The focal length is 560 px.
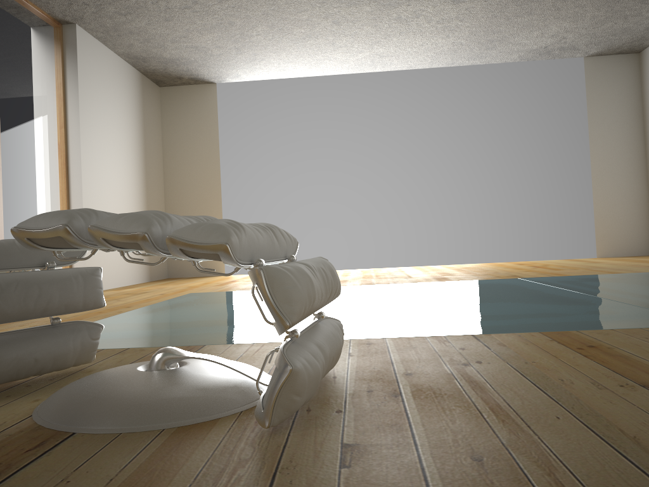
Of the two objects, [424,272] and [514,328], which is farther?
[424,272]

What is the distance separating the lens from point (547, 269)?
5081mm

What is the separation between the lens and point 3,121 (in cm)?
423

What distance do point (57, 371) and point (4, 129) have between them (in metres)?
3.27

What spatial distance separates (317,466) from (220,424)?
29 cm

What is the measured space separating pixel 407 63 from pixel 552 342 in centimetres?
553

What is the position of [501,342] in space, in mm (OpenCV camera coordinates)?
(555, 361, 1760)

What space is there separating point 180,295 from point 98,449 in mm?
3341

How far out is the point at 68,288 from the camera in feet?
5.07

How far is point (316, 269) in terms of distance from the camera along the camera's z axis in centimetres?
126

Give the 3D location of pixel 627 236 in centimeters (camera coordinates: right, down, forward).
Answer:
(365, 12, 676)

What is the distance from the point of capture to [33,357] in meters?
1.48

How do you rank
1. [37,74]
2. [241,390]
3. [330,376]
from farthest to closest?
[37,74], [330,376], [241,390]

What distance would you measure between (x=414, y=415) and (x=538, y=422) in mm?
220

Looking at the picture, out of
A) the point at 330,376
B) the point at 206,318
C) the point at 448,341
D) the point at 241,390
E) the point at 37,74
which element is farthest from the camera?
the point at 37,74

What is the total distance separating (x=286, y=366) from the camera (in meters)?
0.99

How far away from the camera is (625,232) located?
22.2 feet

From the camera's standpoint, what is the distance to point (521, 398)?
3.76 ft

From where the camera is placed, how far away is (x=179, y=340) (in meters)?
2.10

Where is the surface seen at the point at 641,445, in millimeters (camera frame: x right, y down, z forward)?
(489, 337, 867)

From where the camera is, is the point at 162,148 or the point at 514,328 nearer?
the point at 514,328

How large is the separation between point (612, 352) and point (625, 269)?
11.4 feet

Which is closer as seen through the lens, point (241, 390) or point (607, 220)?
point (241, 390)
